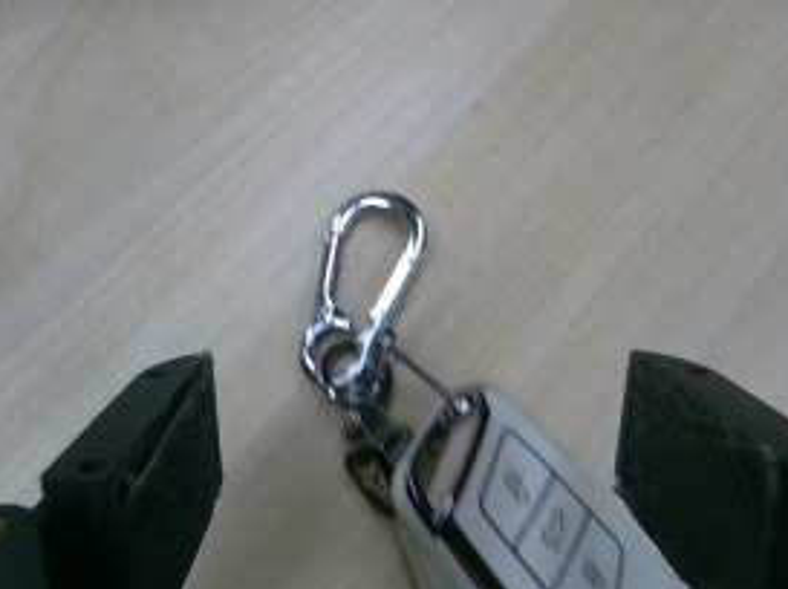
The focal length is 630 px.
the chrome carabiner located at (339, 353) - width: 1.9 cm
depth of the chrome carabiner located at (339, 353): 14.3 cm
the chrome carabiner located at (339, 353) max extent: 5.1 cm
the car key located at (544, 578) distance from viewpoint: 11.2 cm
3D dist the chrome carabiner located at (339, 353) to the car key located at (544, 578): 6.3 cm
